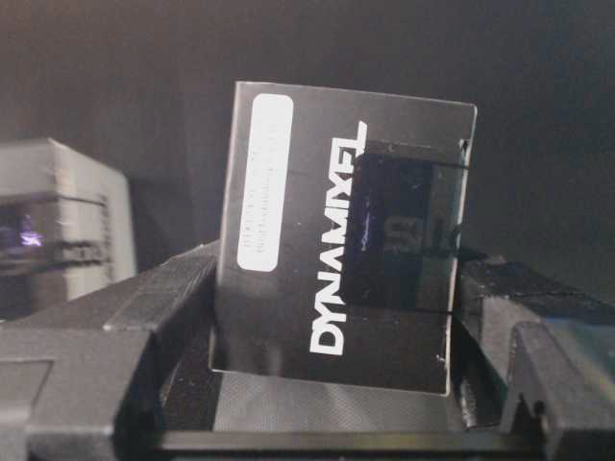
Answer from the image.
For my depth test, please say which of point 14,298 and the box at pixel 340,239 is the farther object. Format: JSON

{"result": "point 14,298"}

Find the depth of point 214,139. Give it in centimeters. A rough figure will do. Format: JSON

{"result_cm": 22}

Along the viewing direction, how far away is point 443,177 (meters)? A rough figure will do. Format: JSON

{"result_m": 0.12}

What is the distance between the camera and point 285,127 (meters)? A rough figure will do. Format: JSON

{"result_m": 0.12}

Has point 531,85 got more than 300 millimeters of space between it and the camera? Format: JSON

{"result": false}

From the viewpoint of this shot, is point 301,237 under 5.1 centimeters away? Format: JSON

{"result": false}

